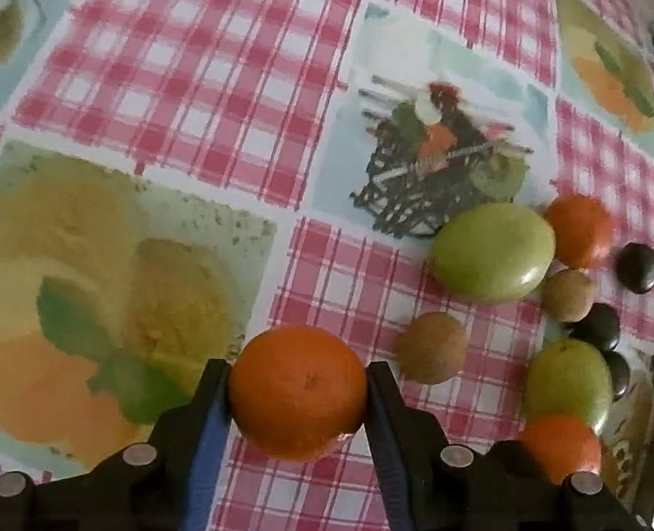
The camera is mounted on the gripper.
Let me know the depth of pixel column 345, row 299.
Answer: 16.4cm.
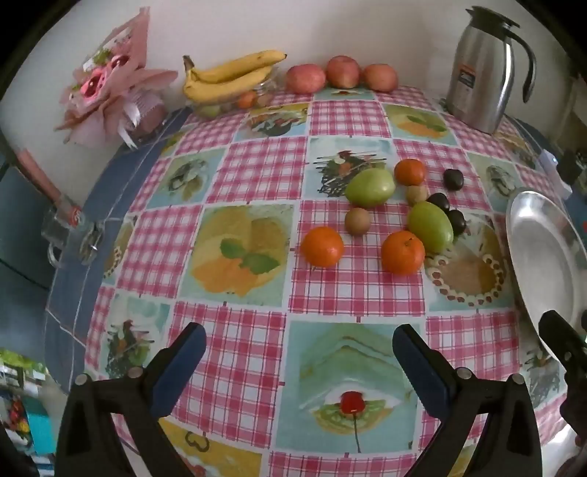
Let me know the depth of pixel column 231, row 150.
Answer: 30.6cm.
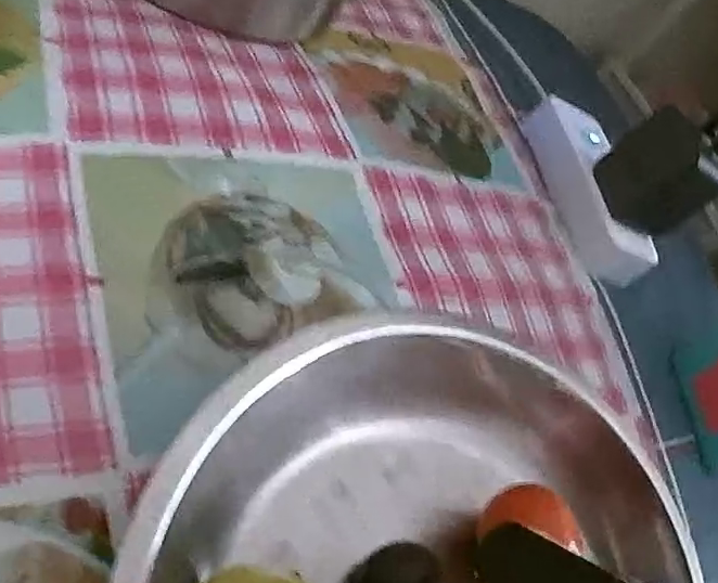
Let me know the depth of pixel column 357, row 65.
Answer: 34.7cm.
